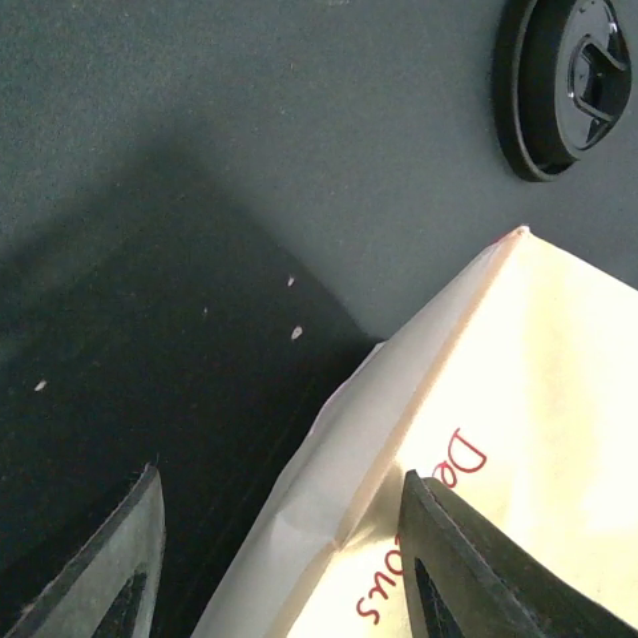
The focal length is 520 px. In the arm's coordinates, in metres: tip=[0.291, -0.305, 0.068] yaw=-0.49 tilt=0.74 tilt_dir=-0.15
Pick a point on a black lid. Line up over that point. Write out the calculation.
Black lid: pixel (562, 72)
Spot straight below the gripper: (283, 502)
Offset right in the picture ≈ 0.177 m
Offset up in the picture ≈ 0.107 m
Picture right, in the arm's axes = (cos(yaw), sin(yaw)) = (cos(-0.49), sin(-0.49)) = (0.882, -0.471)
Picture up, in the arm's axes = (-sin(yaw), cos(yaw)) = (0.471, 0.882)
Move = offset right × picture right + offset up × picture up = 0.177 × (0.882, -0.471) + 0.107 × (0.471, 0.882) = (0.207, 0.011) m
Target = tip + move = (0.291, -0.305) + (0.207, 0.011) = (0.498, -0.294) m
Length of the move = √(0.207² + 0.011²) = 0.207 m
Lined up before moving (within 0.02 m)? 0.207 ≥ 0.02, so no
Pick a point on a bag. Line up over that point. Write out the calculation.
Bag: pixel (538, 391)
Spot straight below the gripper: (283, 502)
Offset right in the picture ≈ 0.051 m
Offset up in the picture ≈ 0.016 m
Picture right, in the arm's axes = (cos(yaw), sin(yaw)) = (cos(-0.49), sin(-0.49)) = (0.882, -0.471)
Picture up, in the arm's axes = (-sin(yaw), cos(yaw)) = (0.471, 0.882)
Move = offset right × picture right + offset up × picture up = 0.051 × (0.882, -0.471) + 0.016 × (0.471, 0.882) = (0.053, -0.010) m
Target = tip + move = (0.291, -0.305) + (0.053, -0.010) = (0.344, -0.315) m
Length of the move = √(0.053² + (-0.010)²) = 0.054 m
Lined up before moving (within 0.02 m)? 0.054 ≥ 0.02, so no
